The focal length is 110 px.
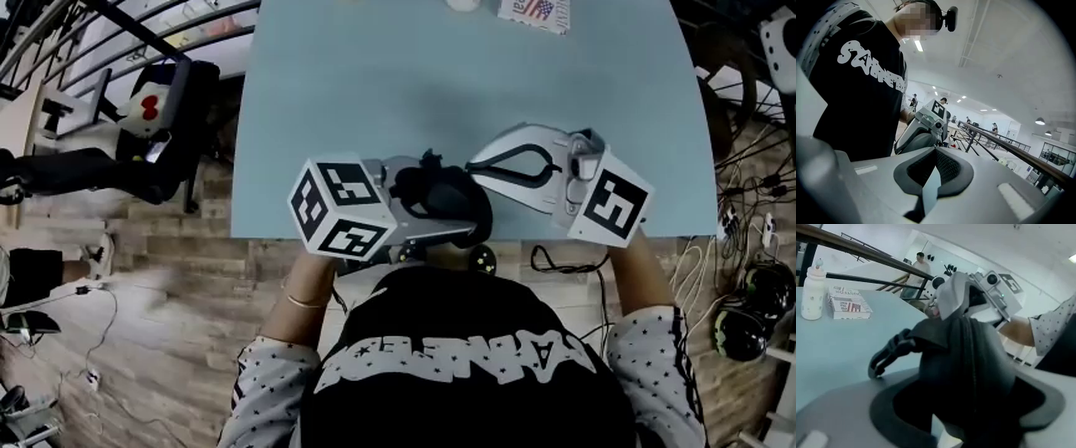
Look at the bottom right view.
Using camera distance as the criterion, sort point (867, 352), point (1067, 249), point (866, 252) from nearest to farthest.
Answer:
point (867, 352), point (866, 252), point (1067, 249)

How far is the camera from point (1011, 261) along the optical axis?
88.24 inches

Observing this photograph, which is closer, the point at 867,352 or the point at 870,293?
the point at 867,352

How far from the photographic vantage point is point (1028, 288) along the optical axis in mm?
2406

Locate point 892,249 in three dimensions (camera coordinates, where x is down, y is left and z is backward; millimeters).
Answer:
(-3122, 1846, -3657)

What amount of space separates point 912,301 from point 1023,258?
10.232ft

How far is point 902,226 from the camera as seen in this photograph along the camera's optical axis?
10.402 ft

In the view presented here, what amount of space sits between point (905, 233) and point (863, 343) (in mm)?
4772

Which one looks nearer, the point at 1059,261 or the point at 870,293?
the point at 870,293

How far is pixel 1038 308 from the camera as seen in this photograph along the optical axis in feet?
8.15

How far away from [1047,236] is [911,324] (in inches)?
148.58

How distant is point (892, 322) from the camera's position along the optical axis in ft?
1.97

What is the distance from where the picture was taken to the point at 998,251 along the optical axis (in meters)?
2.27

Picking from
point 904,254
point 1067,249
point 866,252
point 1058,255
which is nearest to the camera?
point 866,252

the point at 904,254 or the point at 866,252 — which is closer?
the point at 866,252

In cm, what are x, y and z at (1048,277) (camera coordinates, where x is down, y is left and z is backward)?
(-151.2, -308.5, -194.6)

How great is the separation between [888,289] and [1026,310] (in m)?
4.16

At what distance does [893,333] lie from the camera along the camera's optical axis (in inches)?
20.87

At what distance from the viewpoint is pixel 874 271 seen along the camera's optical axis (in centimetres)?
246.7

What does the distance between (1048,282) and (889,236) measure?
585.1cm

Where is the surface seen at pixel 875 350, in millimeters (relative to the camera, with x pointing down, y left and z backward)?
(54, 207, -405)

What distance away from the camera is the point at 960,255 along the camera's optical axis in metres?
4.11

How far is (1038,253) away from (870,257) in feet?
12.56
